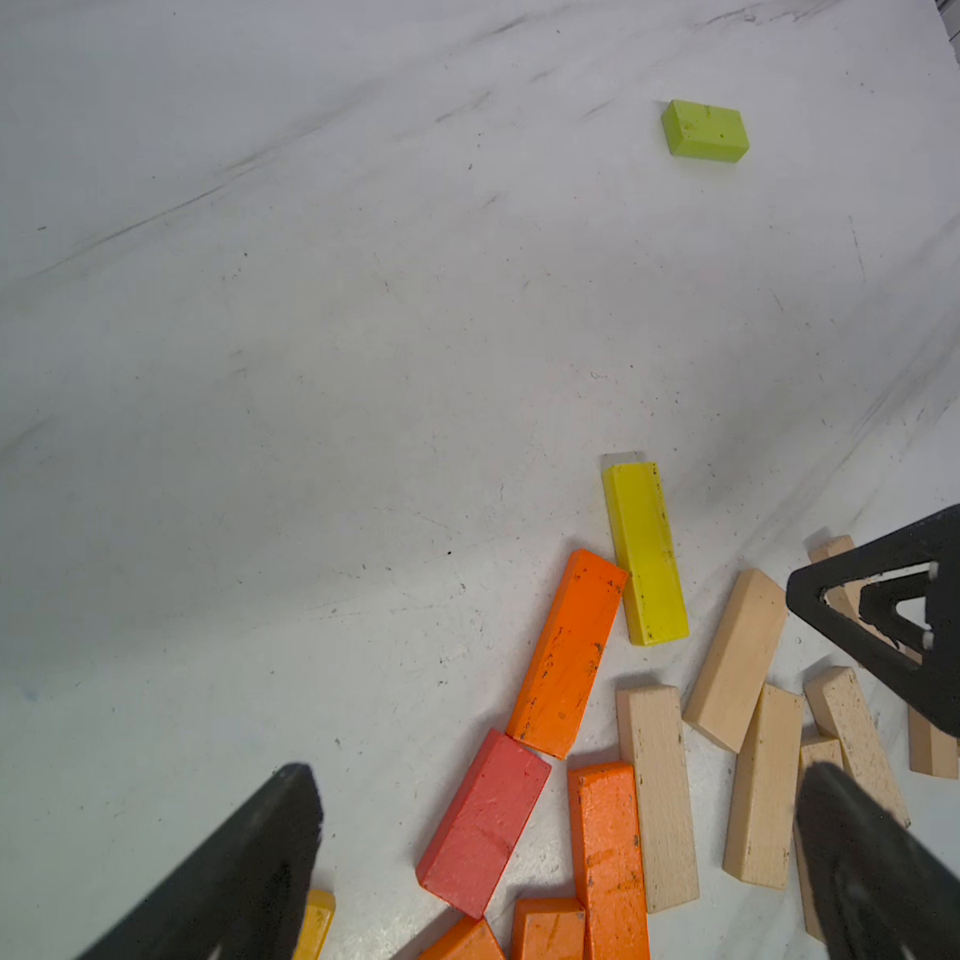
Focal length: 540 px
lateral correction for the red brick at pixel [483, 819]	Left
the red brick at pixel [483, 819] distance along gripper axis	79 mm
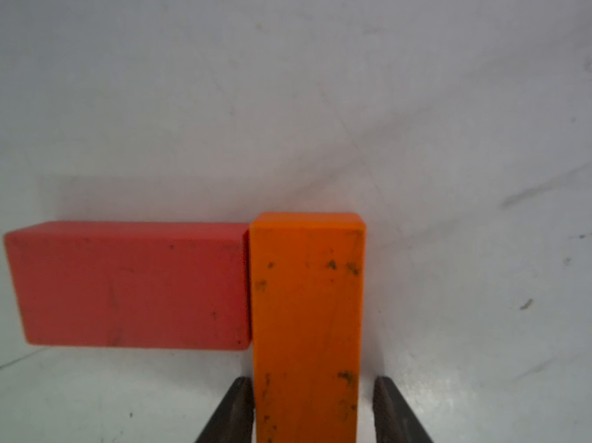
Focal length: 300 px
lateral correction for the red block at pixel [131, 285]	Left
